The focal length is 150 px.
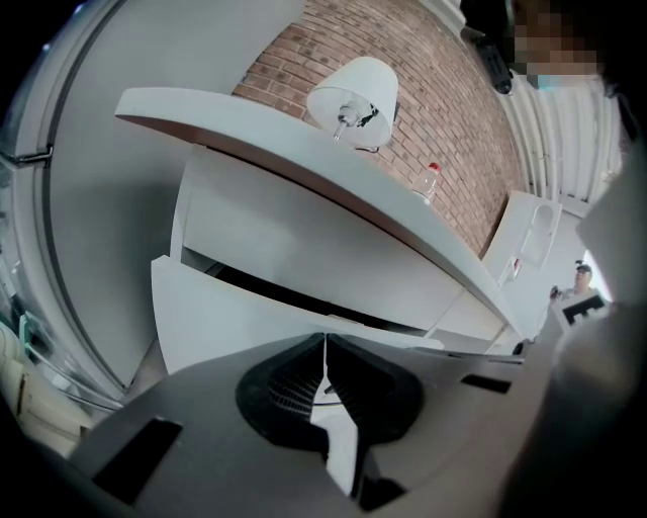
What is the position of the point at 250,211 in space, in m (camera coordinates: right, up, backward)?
(-0.049, 0.031, -0.097)

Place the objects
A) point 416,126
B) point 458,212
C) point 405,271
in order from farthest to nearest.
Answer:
point 458,212
point 416,126
point 405,271

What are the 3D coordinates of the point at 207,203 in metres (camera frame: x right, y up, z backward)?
(-0.080, 0.037, -0.091)

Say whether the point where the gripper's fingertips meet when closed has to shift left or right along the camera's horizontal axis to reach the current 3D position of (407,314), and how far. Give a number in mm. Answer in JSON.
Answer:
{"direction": "right", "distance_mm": 91}

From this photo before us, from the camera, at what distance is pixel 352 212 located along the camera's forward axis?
0.344 ft

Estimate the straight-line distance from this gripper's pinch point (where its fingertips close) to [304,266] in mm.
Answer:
51

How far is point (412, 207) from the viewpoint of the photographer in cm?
4.8

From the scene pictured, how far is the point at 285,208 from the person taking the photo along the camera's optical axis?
9.9 cm

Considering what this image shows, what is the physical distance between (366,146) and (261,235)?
0.427 meters

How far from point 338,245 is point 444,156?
103.8cm

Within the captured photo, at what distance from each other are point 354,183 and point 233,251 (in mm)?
102

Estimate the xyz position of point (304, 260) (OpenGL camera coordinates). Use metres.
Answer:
(-0.012, -0.003, -0.116)

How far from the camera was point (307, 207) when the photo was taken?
0.101 m

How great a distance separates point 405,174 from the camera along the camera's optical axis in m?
0.649

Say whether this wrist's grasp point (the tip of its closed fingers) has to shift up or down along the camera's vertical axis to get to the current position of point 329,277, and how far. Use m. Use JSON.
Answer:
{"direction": "up", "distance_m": 0.036}

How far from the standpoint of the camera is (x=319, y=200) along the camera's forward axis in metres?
0.099

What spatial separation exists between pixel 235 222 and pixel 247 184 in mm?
28

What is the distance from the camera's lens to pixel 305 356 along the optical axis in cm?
7.8

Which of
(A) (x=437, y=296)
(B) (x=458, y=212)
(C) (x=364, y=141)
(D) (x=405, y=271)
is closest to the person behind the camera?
(D) (x=405, y=271)

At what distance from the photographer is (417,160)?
626mm

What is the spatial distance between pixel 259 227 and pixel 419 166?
2.922 feet

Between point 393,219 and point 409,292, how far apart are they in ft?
0.407

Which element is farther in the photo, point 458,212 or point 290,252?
point 458,212

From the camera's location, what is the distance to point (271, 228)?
0.340ft

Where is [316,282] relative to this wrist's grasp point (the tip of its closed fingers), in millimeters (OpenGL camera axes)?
(-11, 32, -15)

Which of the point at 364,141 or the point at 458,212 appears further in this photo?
the point at 458,212

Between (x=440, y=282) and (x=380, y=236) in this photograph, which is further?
(x=440, y=282)
